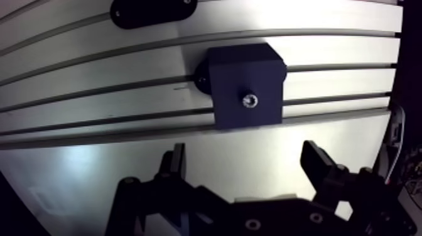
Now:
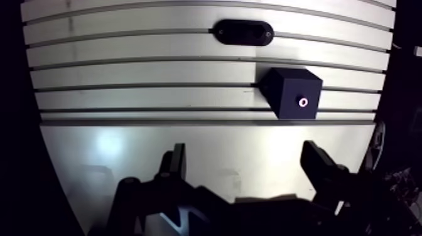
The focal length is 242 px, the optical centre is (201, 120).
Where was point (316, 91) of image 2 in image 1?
[276, 78]
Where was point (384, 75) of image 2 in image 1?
[398, 40]
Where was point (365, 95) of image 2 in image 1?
[371, 72]
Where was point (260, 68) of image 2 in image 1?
[191, 53]
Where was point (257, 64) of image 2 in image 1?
[183, 47]
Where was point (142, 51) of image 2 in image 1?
[45, 60]
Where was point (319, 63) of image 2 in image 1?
[289, 31]
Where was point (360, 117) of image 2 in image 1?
[365, 104]
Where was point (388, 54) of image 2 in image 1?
[401, 8]
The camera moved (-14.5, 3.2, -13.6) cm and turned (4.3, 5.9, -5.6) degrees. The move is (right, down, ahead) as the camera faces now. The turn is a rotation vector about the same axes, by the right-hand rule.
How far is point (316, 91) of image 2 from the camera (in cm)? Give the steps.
In image 1: (276, 78)
Lens distortion: too large to triangulate
Estimated depth ≈ 37.9 cm
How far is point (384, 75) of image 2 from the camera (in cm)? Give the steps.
In image 1: (398, 40)
Lens distortion: too large to triangulate
Estimated depth ≈ 43.3 cm
